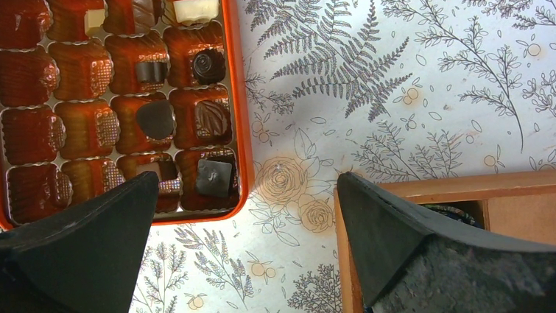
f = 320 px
<question>how far do I still have to push forward to be even with the orange box at (240, 107)
In meters, please.</question>
<answer>0.073 m.</answer>
<question>Along the gripper's forward direction, how far do the fingertips have left to the wooden box at (464, 183) (meters)?</question>
<answer>0.039 m.</answer>
<question>Would you need to slide right to line up with the wooden box at (464, 183)? True or false?</question>
<answer>True.</answer>
<question>lateral offset of the orange box at (240, 107) from the gripper fingers (meters)?</question>
<answer>0.005 m left.</answer>
